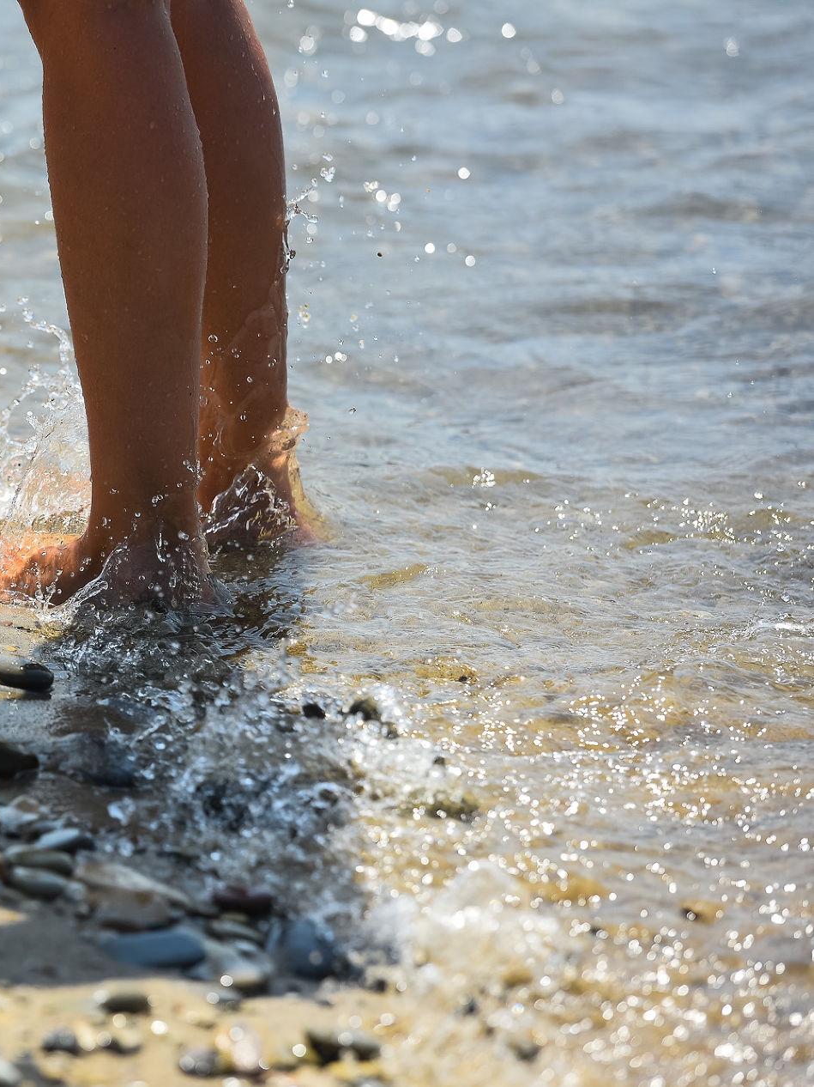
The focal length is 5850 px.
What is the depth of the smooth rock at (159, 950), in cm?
363.3
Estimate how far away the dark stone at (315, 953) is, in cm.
365.0
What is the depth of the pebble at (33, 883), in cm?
367.7
